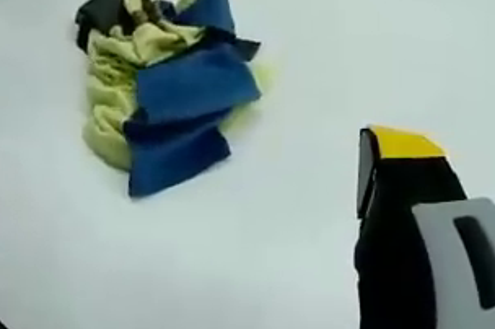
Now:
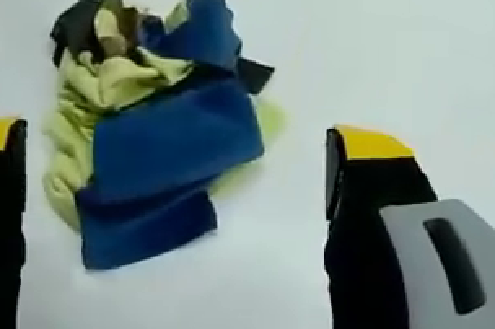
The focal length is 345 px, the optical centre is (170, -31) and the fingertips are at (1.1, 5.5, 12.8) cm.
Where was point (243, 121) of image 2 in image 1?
[244, 75]
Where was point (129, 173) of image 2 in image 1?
[166, 104]
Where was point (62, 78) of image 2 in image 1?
[95, 49]
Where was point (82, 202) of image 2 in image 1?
[130, 130]
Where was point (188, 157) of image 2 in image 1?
[207, 95]
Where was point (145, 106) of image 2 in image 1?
[168, 64]
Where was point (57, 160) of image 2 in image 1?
[97, 110]
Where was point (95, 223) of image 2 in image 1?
[139, 149]
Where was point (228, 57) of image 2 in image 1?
[229, 28]
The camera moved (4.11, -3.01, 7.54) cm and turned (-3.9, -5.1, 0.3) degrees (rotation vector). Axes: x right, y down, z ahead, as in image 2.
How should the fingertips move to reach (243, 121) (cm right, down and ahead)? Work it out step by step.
Same point in image 1: (244, 75)
Lens distortion: too large to triangulate
Depth by eye ≈ 21.4 cm
Right of the camera ≈ 5.0 cm
Down from the camera ≈ 10.3 cm
Offset = (right, down, depth) − fingertips = (5.0, 10.3, 21.4) − (1.1, 5.5, 12.8) = (3.9, 4.8, 8.6) cm
Between the fingers? no
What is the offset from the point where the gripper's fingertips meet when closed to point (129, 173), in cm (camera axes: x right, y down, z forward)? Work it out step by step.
Same point in image 1: (166, 104)
Lens distortion: too large to triangulate
Depth by eye ≈ 16.2 cm
Right of the camera ≈ -2.2 cm
Down from the camera ≈ 11.0 cm
Offset = (right, down, depth) − fingertips = (-2.2, 11.0, 16.2) − (1.1, 5.5, 12.8) = (-3.3, 5.5, 3.4) cm
Between the fingers? no
